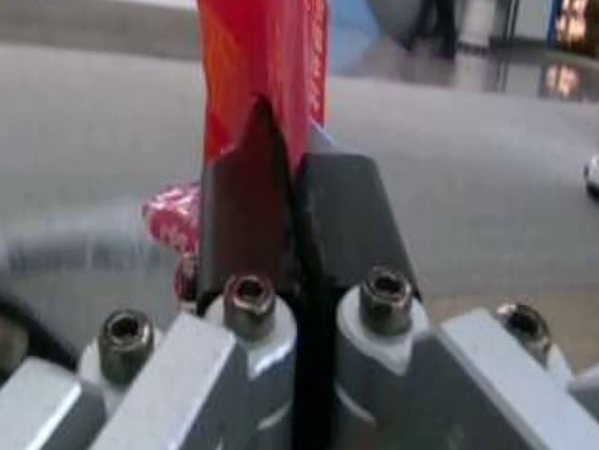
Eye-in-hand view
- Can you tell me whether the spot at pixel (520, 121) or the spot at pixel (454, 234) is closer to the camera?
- The spot at pixel (454, 234) is in front.
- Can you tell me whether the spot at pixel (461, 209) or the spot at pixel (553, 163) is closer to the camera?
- The spot at pixel (461, 209) is in front.
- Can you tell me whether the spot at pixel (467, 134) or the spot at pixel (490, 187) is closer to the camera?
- The spot at pixel (490, 187) is in front.
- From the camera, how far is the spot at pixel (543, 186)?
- About 2.10 m.
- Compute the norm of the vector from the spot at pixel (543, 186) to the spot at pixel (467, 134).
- My estimate is 0.55 m.
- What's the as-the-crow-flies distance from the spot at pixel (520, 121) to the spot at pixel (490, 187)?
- They're about 1.34 m apart.
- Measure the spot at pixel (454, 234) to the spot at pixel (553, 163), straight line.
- It's about 1.05 m.
